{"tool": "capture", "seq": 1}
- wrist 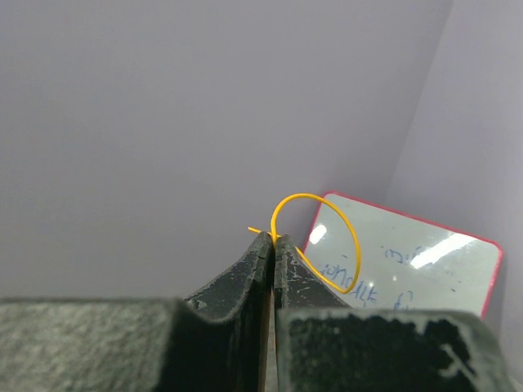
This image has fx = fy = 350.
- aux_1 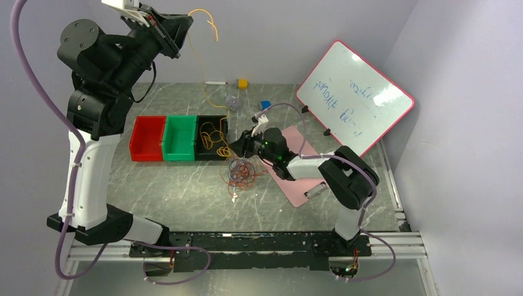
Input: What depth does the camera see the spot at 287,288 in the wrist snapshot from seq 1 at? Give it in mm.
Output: 86
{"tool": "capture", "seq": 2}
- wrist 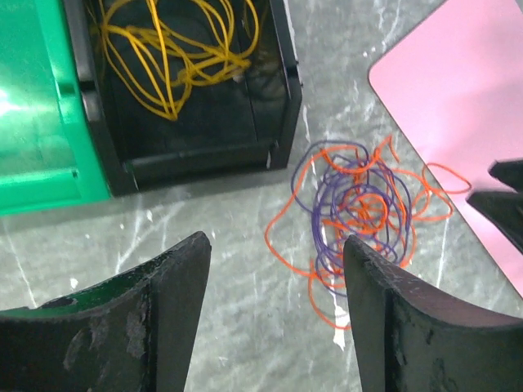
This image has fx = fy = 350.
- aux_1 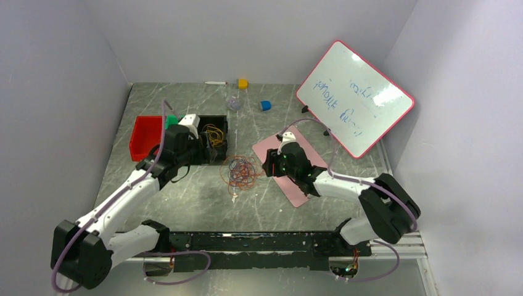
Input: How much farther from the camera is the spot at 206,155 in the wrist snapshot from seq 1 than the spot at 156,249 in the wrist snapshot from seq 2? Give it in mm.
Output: 387
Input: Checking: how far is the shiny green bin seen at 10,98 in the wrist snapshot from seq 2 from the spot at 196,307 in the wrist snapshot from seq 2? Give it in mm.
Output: 209
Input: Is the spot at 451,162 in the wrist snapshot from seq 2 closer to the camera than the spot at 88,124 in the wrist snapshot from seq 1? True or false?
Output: True
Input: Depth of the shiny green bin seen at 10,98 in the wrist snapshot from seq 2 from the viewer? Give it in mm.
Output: 244
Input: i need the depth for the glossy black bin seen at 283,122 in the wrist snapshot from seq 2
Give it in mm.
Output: 228
